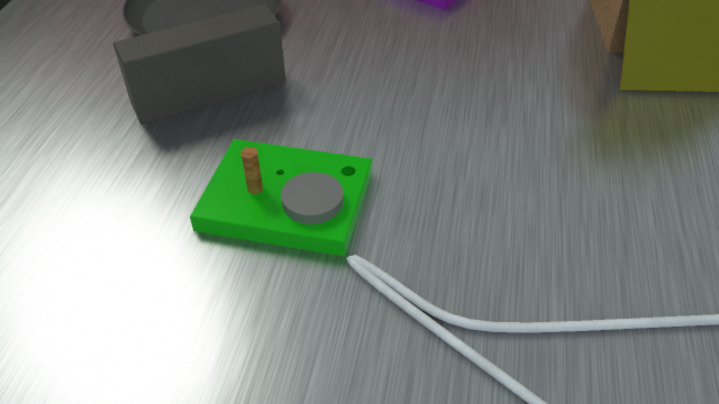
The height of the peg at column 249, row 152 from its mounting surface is 2.9 centimetres.
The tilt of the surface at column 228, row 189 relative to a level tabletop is 0 degrees.
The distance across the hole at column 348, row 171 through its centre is 0.9 centimetres.
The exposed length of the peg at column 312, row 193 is 0.8 centimetres.
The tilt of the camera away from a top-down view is 45 degrees.
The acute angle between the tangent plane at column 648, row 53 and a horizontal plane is 60 degrees.
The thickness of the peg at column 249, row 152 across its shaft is 1.0 centimetres.
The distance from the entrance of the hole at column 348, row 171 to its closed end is 0.7 centimetres.
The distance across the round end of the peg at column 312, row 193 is 3.7 centimetres.
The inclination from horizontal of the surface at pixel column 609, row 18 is 90 degrees.
